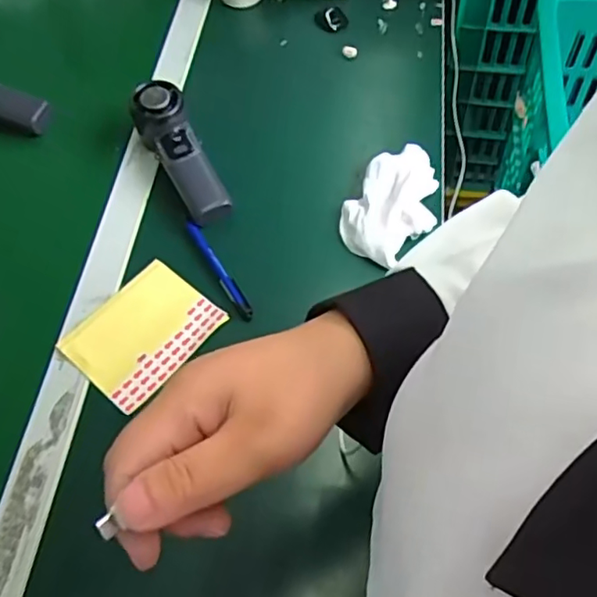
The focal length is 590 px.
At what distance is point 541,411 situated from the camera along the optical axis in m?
0.160

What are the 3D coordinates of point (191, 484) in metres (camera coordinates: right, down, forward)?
(-0.038, 0.066, 0.209)

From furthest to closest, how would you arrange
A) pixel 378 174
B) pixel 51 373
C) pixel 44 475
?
pixel 378 174
pixel 51 373
pixel 44 475

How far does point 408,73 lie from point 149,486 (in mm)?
610

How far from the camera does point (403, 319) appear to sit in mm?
265

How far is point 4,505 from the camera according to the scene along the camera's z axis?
46.2cm

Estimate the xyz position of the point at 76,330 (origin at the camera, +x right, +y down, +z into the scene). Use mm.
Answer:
(-200, 29, 533)

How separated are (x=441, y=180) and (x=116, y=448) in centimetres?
44.6

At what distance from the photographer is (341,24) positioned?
2.394 ft

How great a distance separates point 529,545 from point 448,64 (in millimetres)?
775

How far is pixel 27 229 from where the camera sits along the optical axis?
0.789m

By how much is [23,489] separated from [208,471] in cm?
32.8

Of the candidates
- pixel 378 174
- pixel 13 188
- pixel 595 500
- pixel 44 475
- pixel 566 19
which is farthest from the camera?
pixel 13 188

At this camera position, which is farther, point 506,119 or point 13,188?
point 506,119

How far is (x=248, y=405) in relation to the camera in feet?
0.736

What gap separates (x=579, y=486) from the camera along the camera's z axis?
0.143 m

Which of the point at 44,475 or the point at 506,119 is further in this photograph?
the point at 506,119

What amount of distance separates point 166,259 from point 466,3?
48.7 centimetres

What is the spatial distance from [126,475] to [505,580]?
0.136 meters

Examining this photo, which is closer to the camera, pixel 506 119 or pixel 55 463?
pixel 55 463

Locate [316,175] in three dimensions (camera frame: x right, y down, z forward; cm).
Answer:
(2.1, -14.5, 69.6)

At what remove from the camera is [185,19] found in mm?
783

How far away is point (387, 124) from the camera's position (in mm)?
672
